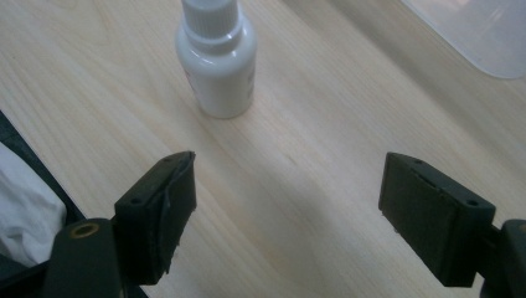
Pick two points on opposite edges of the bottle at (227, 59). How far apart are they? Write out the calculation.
Real span ≈ 2.7 cm
Endpoints: (180, 59), (254, 59)
Span in pixels = 254 - 180 = 74 px
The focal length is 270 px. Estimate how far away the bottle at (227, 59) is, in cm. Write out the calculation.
Depth = focal length · real span / span in pixels = 270 · 2.7 / 74 = 9.9 cm
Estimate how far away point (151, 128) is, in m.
0.14
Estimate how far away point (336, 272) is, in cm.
13.3
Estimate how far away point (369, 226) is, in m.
0.14
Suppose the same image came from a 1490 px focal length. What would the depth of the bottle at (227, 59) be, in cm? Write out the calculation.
Depth = focal length · real span / span in pixels = 1490 · 2.7 / 74 = 54.4 cm
